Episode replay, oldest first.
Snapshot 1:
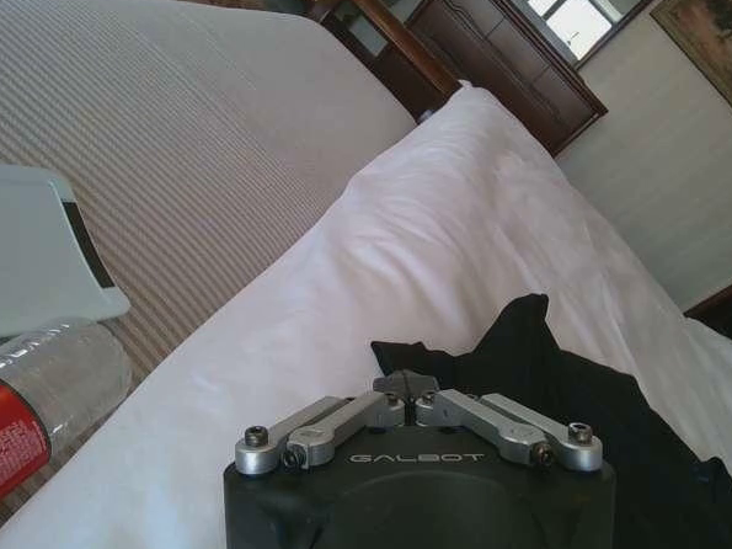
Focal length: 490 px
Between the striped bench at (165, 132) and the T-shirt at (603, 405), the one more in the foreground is the T-shirt.
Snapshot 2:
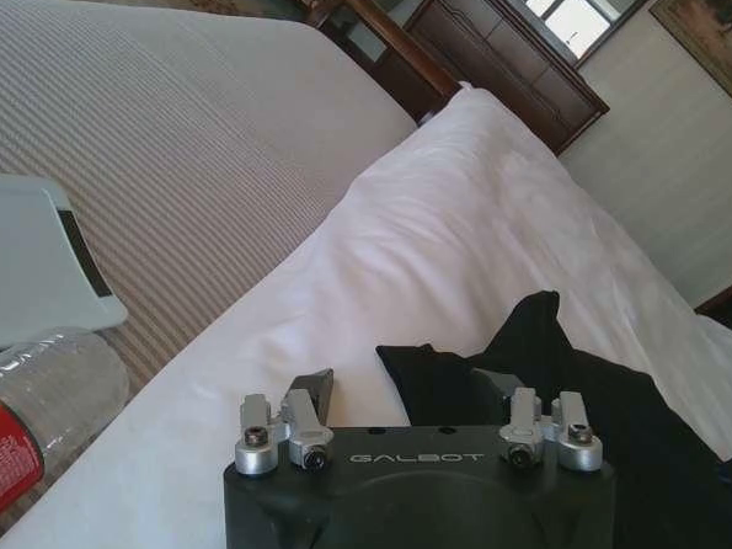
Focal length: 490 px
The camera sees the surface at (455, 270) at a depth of 14.5 inches.
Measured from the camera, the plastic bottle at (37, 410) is 9.1 inches away.
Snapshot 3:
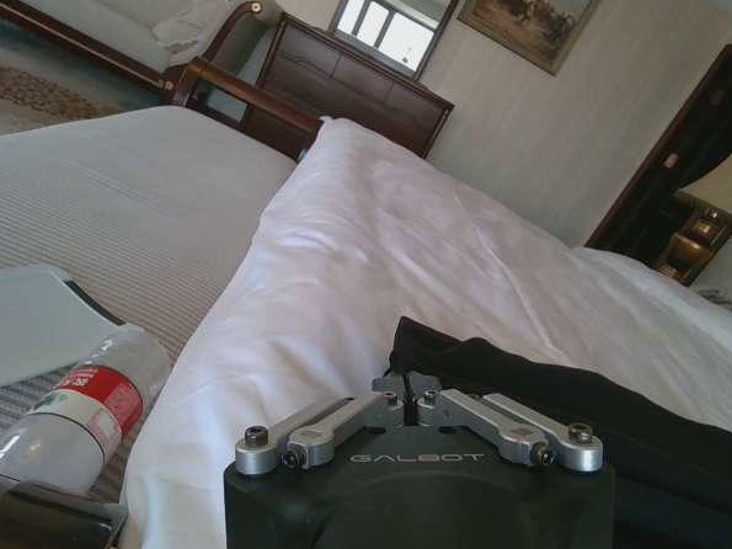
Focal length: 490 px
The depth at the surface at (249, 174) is 47.3 inches.
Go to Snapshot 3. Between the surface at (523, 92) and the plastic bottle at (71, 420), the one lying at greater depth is the surface at (523, 92).
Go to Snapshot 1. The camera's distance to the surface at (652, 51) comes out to 111.2 inches.
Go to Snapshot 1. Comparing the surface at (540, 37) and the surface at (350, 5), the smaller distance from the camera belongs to the surface at (350, 5).
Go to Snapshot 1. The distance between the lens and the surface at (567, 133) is 106.6 inches.
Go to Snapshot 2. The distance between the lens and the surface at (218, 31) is 32.9 inches.
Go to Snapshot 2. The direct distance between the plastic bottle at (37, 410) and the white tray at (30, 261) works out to 5.6 inches.
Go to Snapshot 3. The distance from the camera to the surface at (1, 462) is 11.4 inches.
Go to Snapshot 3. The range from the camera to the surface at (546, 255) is 43.4 inches.
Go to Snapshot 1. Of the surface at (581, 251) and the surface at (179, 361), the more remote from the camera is the surface at (581, 251).
